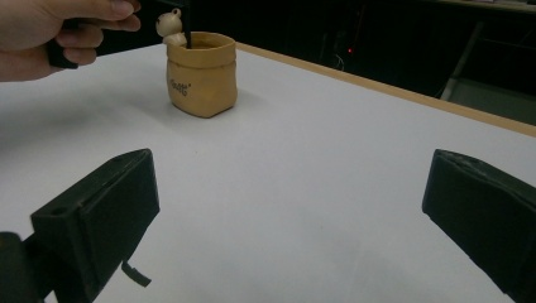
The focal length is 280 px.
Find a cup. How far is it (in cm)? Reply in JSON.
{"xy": [201, 66], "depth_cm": 27.8}
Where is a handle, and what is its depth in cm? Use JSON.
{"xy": [58, 61], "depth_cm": 26.1}
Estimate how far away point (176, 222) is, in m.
0.191
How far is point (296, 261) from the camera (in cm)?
17.1
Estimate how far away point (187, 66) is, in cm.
28.0
